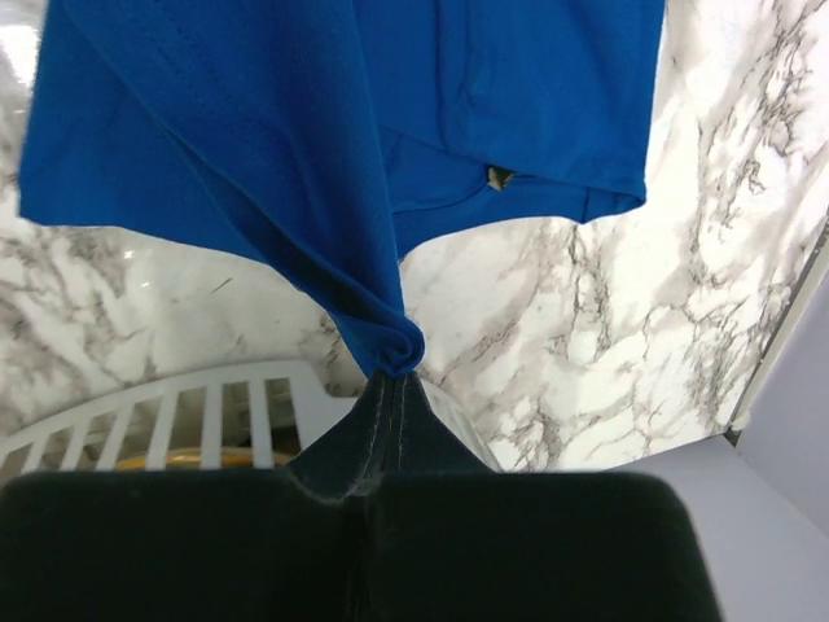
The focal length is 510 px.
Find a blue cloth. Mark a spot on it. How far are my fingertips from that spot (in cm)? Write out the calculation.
Where the fingertips would meet: pixel (397, 381), depth ≈ 14.9 cm
Blue cloth: pixel (308, 139), depth ≈ 20.6 cm
Forward = object depth − fingertip depth = 20.6 − 14.9 = 5.7 cm
Right of the fingertips ≈ -3.8 cm
Down from the fingertips ≈ -9.0 cm
Straight-line distance = √(forward² + right² + down²) = √(5.7² + (-3.8)² + (-9.0)²) = 11.3 cm
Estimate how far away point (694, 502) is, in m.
0.54
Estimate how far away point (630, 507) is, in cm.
3.3
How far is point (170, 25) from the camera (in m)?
0.19
